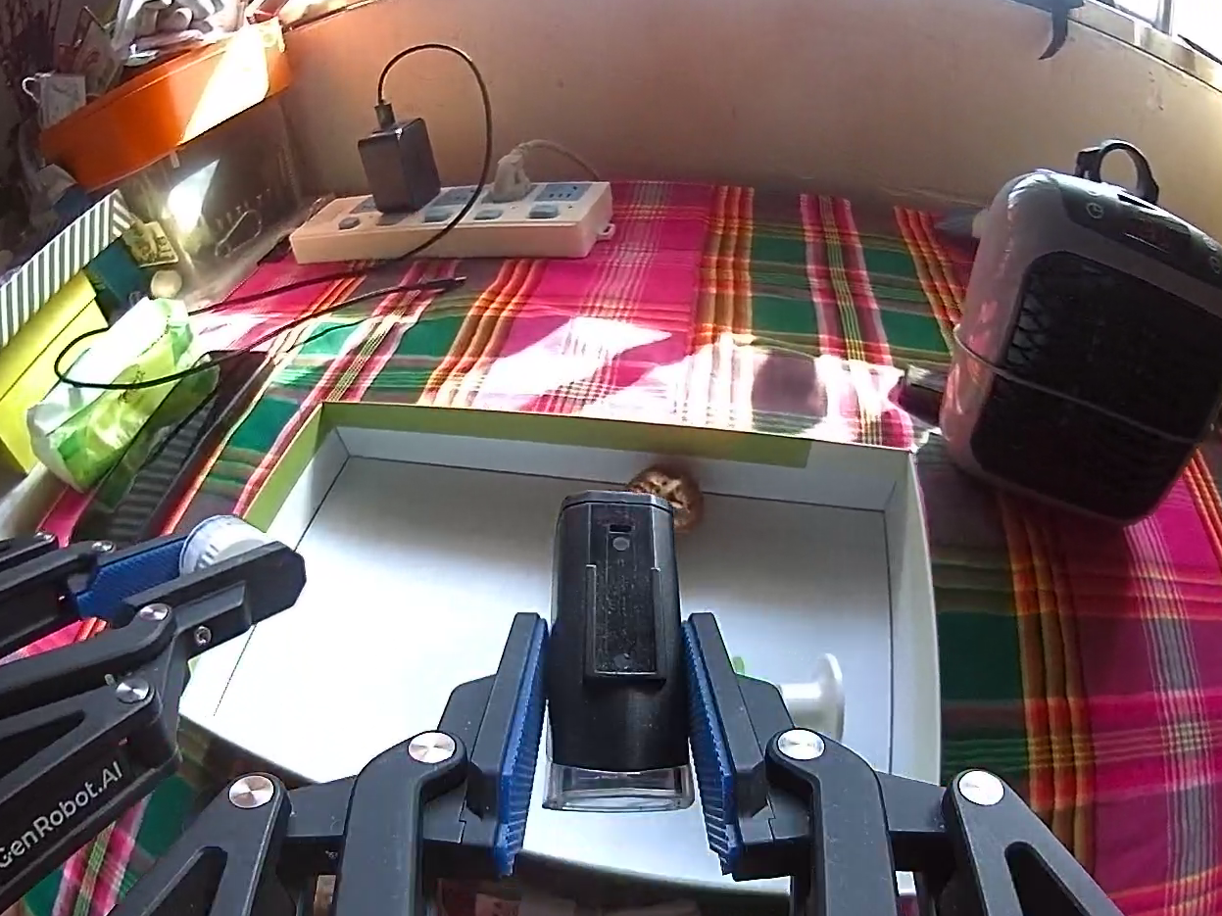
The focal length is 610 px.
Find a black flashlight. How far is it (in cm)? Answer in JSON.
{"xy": [613, 647], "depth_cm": 10.6}
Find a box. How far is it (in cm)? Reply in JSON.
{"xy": [417, 514], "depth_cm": 23.9}
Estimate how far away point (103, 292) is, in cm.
42.3
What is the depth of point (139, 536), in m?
0.237
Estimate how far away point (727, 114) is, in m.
0.409
